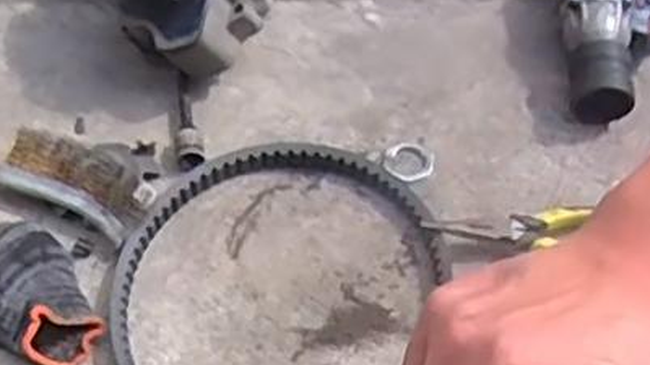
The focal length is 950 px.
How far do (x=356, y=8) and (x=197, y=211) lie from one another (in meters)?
0.249

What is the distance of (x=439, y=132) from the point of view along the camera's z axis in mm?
752

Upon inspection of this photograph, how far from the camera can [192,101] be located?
76.2 cm

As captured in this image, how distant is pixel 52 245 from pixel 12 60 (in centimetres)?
21.7

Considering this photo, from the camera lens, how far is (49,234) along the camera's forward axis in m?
0.647

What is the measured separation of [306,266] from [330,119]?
141mm

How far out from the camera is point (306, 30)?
81.6cm

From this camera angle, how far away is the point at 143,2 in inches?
28.89

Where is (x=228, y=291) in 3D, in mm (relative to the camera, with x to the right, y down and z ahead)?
(-67, 76, 659)

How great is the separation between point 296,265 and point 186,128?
0.462 ft

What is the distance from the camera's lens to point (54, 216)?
685 millimetres

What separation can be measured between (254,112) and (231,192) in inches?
3.21

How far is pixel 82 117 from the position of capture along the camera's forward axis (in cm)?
75.6

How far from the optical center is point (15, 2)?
836mm

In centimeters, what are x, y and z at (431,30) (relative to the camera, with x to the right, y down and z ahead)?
(9.1, -13.0, 82.0)

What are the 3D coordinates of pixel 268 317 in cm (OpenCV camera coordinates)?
(-3.8, 9.2, 64.6)

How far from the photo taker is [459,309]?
1.021 feet
